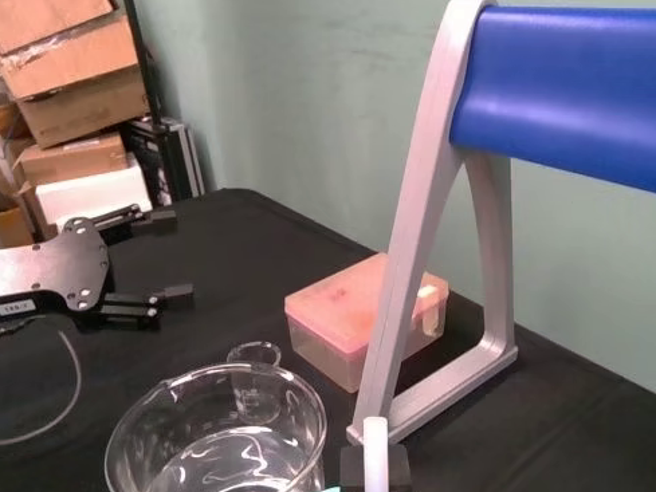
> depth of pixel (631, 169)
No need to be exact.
0.2 metres
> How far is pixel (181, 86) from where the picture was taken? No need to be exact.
1.7 metres
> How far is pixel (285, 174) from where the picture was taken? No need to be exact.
1.3 metres
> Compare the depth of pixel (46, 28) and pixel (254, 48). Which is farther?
pixel (46, 28)
